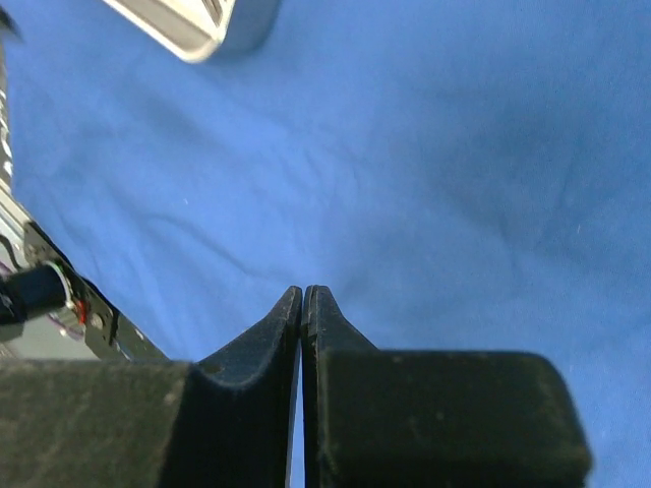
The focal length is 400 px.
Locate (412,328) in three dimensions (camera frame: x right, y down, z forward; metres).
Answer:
(0.054, 0.051, 0.250)

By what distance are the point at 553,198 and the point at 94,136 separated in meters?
0.383

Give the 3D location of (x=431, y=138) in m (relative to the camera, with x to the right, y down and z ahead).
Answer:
(0.056, -0.058, 0.213)

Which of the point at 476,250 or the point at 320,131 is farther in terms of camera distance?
the point at 320,131

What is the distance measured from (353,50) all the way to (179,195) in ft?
0.614

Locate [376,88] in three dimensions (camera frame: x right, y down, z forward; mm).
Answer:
(28, -88, 221)

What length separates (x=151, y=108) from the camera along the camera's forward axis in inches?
12.65

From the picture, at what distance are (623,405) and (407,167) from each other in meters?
0.163

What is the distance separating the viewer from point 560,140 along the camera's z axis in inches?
7.17

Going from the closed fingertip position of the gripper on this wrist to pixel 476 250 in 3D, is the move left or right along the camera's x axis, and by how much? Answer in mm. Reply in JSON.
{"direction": "right", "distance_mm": 90}

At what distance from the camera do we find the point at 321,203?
0.261 meters

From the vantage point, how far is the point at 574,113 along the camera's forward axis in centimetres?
17.7

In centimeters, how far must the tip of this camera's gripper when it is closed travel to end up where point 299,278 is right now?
13.8

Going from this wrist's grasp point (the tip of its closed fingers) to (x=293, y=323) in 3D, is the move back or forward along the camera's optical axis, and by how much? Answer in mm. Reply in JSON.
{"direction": "back", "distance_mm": 47}

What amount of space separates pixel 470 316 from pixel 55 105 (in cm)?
42.6

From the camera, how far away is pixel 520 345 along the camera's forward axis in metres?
0.217

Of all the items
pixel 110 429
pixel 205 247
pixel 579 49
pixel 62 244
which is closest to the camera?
pixel 110 429

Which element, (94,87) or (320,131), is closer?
(320,131)

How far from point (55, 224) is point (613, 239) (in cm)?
52.7

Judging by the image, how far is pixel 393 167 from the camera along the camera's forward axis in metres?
0.229

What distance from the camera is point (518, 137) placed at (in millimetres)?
191

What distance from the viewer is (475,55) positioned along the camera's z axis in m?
0.192

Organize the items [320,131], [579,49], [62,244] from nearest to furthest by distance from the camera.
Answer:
[579,49], [320,131], [62,244]

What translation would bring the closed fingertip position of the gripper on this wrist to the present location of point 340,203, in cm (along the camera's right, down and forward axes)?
(1.7, -4.5, 10.4)

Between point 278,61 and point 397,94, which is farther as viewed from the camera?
point 278,61

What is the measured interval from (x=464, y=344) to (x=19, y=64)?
0.496 meters

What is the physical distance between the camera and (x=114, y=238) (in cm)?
40.2
